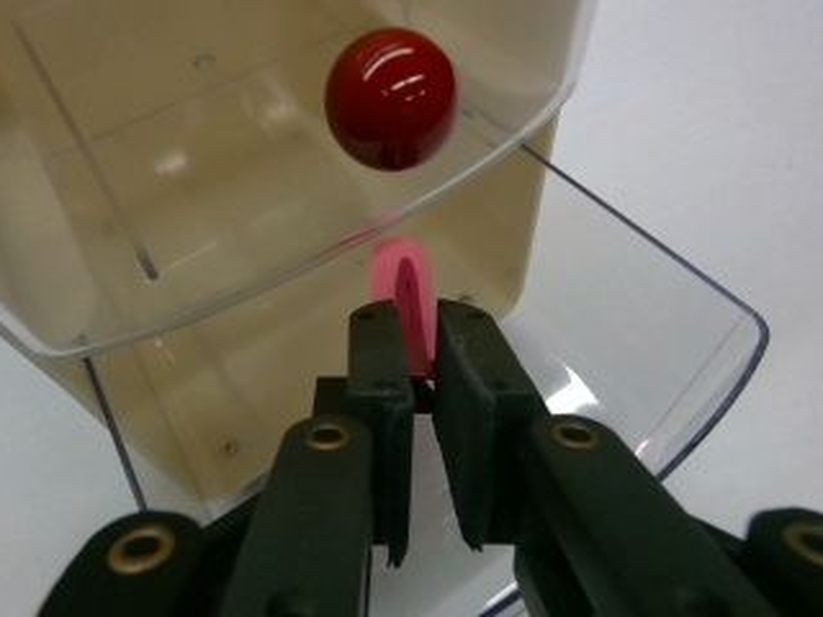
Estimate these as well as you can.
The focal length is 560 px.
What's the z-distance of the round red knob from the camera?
Around 6.7 cm

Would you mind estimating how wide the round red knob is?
Around 1.7 cm

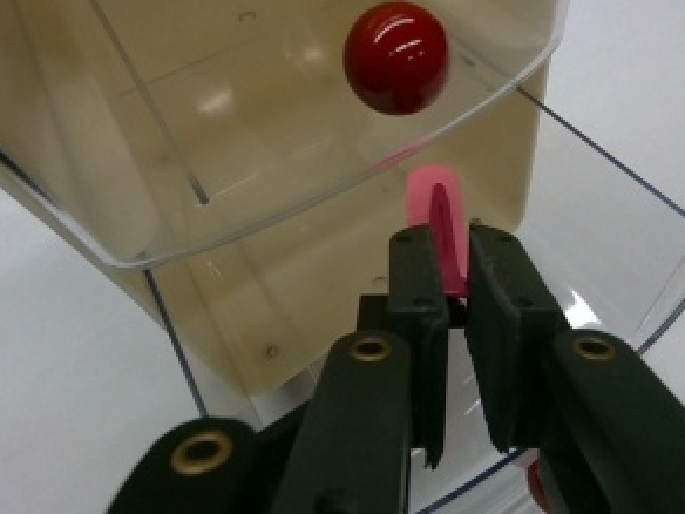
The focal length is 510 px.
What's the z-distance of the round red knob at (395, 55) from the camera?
Around 7.7 cm

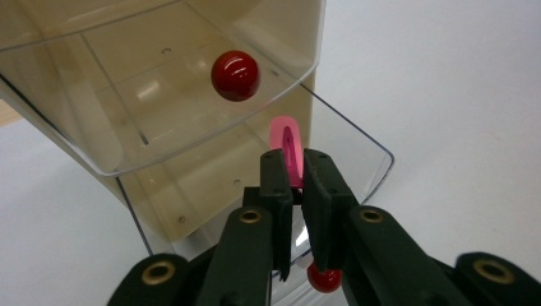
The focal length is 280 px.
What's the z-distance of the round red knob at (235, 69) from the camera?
Around 9.2 cm

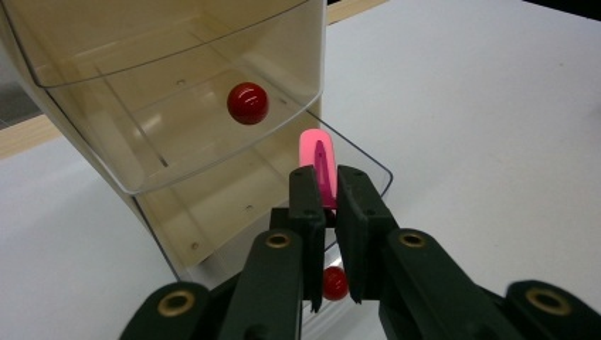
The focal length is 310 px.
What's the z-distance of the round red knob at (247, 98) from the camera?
Around 12.3 cm

